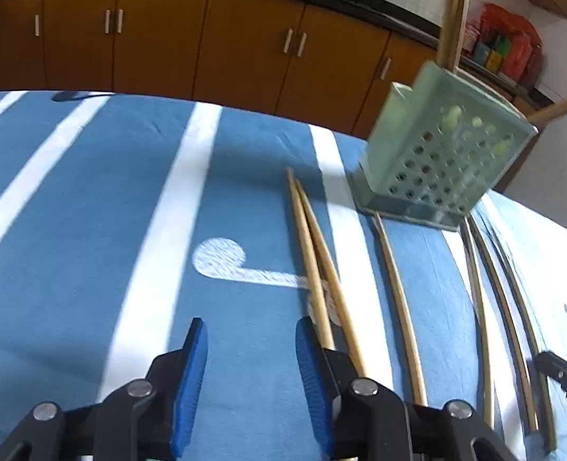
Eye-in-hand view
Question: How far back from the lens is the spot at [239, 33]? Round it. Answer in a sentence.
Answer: The camera sees the spot at [239, 33] at a depth of 1.11m.

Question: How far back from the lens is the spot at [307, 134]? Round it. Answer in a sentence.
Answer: The camera sees the spot at [307, 134] at a depth of 0.35m.

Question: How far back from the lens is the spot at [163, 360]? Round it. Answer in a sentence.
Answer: The camera sees the spot at [163, 360] at a depth of 0.09m.

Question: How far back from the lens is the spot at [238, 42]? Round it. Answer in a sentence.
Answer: The camera sees the spot at [238, 42] at a depth of 1.14m.

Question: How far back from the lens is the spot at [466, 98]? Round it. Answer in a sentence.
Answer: The camera sees the spot at [466, 98] at a depth of 0.19m.

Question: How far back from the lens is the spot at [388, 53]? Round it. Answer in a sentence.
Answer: The camera sees the spot at [388, 53] at a depth of 1.18m.

